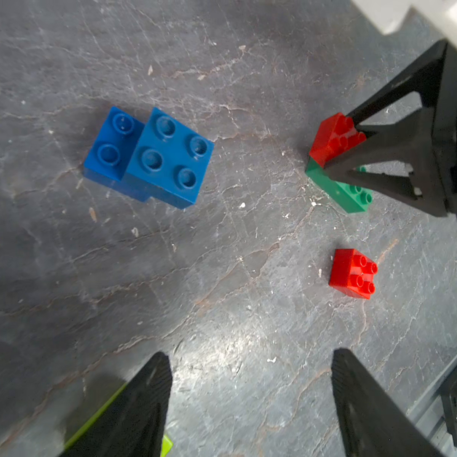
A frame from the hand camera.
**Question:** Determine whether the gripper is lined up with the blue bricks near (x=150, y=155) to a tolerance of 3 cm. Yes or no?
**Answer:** no

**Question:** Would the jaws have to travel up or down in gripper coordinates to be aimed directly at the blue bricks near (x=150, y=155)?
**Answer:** The gripper should go up.

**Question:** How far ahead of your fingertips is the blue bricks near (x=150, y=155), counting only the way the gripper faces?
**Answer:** 48 mm along the approach axis.

